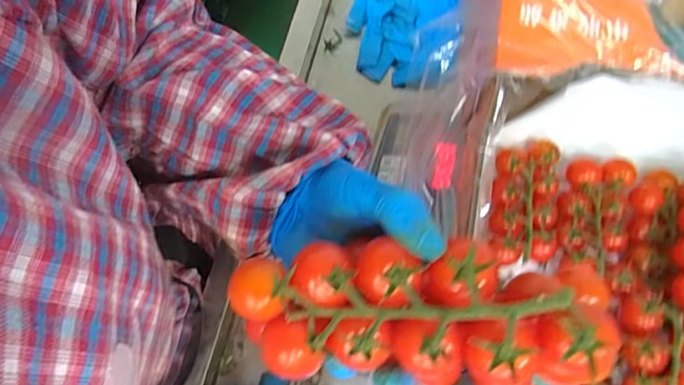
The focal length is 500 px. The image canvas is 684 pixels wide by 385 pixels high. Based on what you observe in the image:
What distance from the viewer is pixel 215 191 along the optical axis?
10.05 inches

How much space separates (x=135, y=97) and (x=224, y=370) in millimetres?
293

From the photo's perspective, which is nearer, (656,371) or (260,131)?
(260,131)

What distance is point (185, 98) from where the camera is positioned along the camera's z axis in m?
0.274

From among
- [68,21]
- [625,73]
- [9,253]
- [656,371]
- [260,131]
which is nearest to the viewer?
[9,253]

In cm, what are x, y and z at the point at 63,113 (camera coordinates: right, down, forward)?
(-10.2, -2.9, 17.9)

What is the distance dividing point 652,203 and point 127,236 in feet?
1.205

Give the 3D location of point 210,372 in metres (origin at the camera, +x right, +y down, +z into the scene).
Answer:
(-0.124, 0.169, 0.464)

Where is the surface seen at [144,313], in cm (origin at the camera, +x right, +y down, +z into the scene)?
(-8.9, 5.5, 22.2)

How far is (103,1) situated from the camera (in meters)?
0.230

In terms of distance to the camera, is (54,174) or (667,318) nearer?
(54,174)

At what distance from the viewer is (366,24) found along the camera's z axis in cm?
59.2

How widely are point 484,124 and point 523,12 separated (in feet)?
0.280

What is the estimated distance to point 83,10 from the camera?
8.62 inches

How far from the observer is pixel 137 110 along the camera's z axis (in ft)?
0.915

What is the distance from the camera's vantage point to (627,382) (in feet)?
1.096

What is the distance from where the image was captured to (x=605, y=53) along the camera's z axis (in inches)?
13.91

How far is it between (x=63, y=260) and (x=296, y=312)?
88 mm

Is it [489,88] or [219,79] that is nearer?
[219,79]

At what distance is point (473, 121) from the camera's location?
1.218ft

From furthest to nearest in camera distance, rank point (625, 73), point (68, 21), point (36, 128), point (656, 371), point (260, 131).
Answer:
point (625, 73)
point (656, 371)
point (260, 131)
point (68, 21)
point (36, 128)

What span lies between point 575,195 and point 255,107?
0.255m

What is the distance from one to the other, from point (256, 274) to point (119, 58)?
0.140 m
